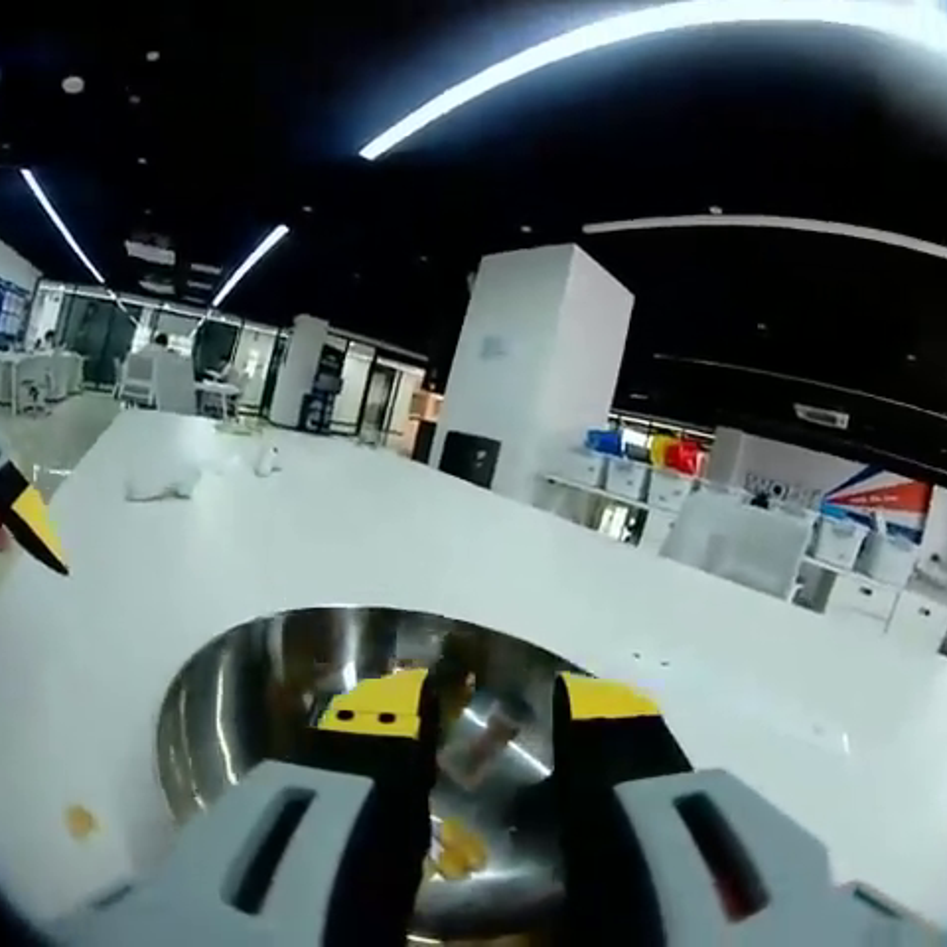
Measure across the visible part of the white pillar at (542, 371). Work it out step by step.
Real size ~ 137.1 cm
Edge pixels: (458, 349), (613, 390)
Apparent size = sqrt((613 - 458)**2 + (390 - 349)**2) = 160 px
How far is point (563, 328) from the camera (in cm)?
291.2
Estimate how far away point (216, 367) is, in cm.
531.2
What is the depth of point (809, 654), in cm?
47.3
